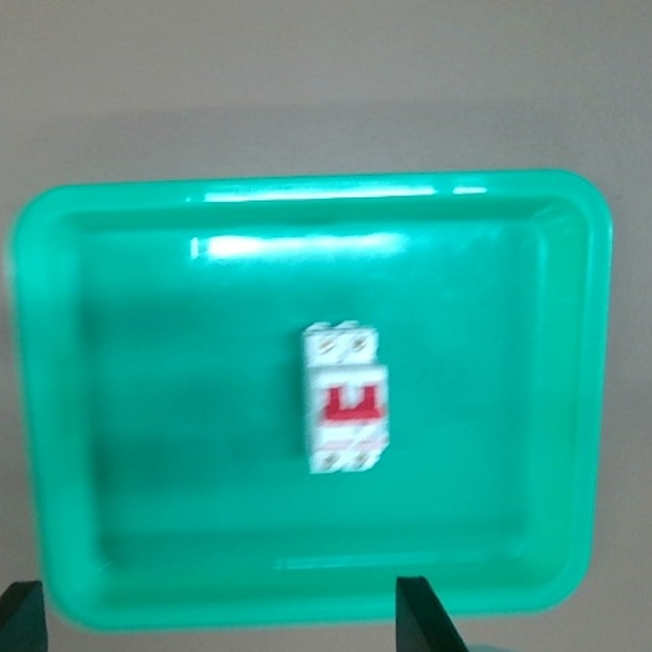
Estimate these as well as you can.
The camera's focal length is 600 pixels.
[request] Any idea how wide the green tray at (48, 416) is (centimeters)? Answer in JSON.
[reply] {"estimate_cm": 33.7}
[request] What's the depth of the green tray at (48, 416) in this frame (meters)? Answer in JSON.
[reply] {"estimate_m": 0.352}
